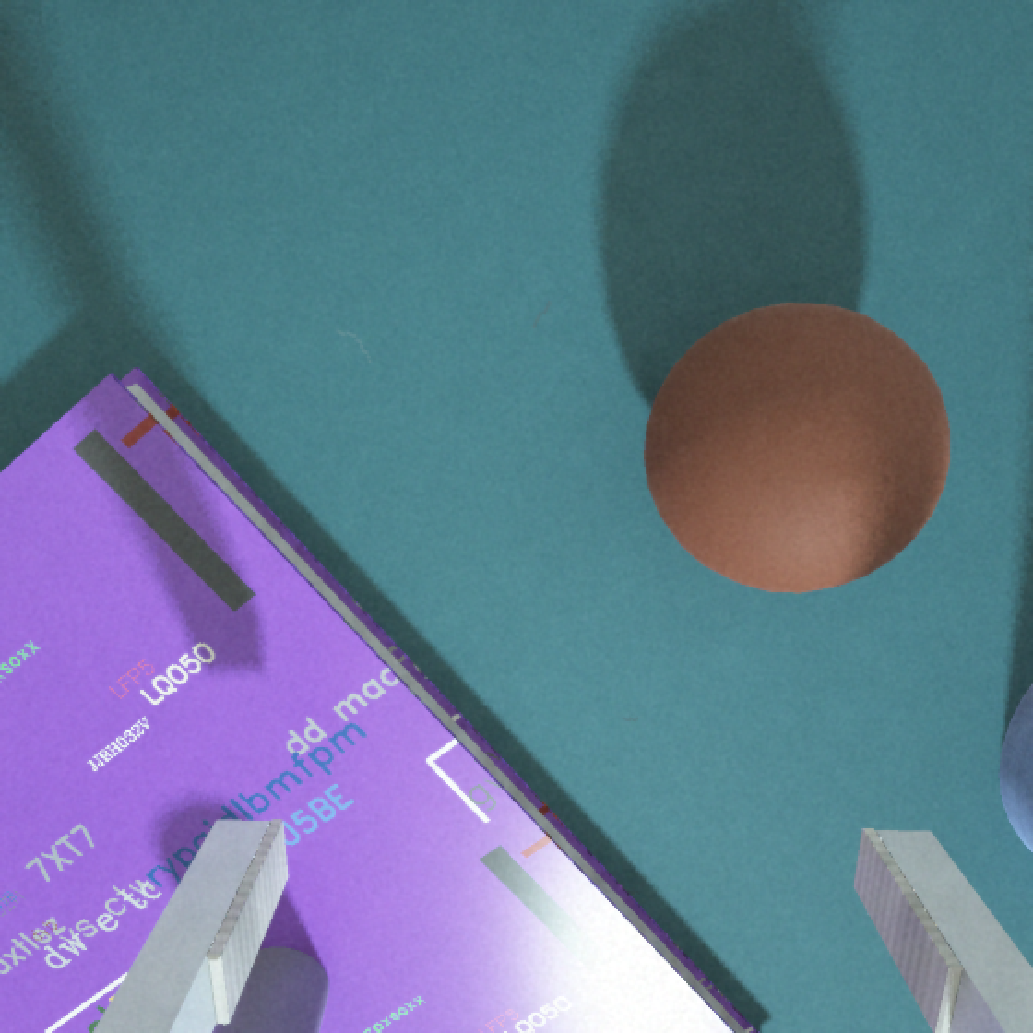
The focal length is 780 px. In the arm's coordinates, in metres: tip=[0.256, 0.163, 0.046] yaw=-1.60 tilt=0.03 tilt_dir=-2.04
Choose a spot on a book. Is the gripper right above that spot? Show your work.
Book: pixel (268, 712)
Going straight down, the gripper lands at: (557, 738)
Gap right in the picture ≈ -0.049 m
Gap up in the picture ≈ 0.012 m
Picture right, in the arm's axes = (cos(yaw), sin(yaw)) = (cos(-1.60), sin(-1.60)) = (-0.029, -1.000)
Picture up, in the arm's axes = (-sin(yaw), cos(yaw)) = (1.000, -0.029)
Move = gap right × picture right + gap up × picture up = -0.049 × (-0.029, -1.000) + 0.012 × (1.000, -0.029) = (0.013, 0.049) m
Goal = tip + move = (0.256, 0.163) + (0.013, 0.049) = (0.269, 0.212) m
Length of the move = √(0.013² + 0.049²) = 0.051 m
Lined up (within 0.02 m)? 0.051 ≥ 0.02, so no
